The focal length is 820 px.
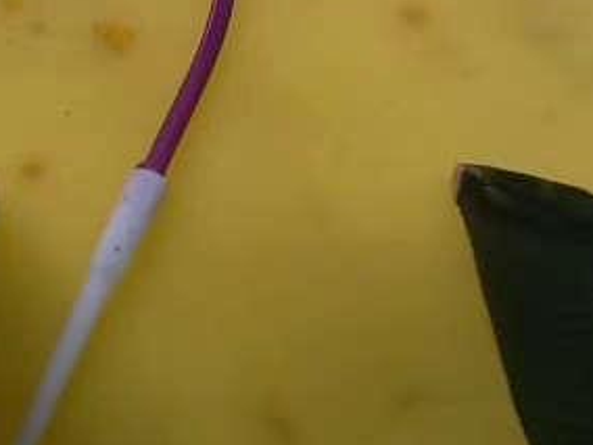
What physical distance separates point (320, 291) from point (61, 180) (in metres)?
0.037

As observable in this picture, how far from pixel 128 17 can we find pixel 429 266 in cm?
5.5

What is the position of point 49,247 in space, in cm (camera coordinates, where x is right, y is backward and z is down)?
(-3.2, -10.4, 0.3)

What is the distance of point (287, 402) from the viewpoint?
0.103 meters

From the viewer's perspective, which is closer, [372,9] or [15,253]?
[15,253]

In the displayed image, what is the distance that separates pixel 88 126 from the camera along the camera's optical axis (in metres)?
0.111

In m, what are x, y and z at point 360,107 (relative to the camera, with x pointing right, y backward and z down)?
(0.009, -0.118, -0.016)

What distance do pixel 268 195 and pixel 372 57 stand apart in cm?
2.8

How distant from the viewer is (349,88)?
4.70 inches

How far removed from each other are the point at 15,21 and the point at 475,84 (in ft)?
0.224

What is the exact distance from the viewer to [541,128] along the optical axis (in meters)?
0.122

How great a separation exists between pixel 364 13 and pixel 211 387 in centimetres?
6.0

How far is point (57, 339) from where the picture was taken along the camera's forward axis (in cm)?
10.0

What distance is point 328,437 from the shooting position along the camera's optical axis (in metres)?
0.102

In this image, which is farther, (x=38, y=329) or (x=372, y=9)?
(x=372, y=9)

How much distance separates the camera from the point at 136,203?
0.107 metres

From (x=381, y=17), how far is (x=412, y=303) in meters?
0.044

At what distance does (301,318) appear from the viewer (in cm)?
10.7

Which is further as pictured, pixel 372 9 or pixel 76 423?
pixel 372 9

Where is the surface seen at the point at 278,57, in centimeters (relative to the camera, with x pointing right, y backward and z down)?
(-0.3, -11.9, -2.4)

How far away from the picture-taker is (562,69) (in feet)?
0.415
